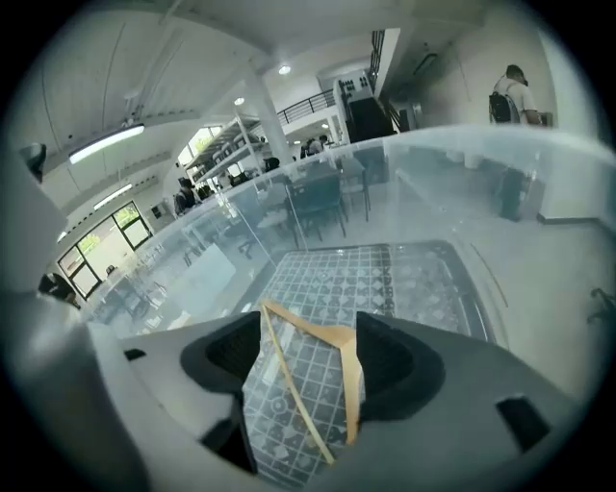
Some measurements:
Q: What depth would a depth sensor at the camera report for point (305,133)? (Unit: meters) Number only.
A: 7.13
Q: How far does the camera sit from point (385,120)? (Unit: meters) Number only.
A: 3.57
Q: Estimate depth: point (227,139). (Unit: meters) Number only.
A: 2.09
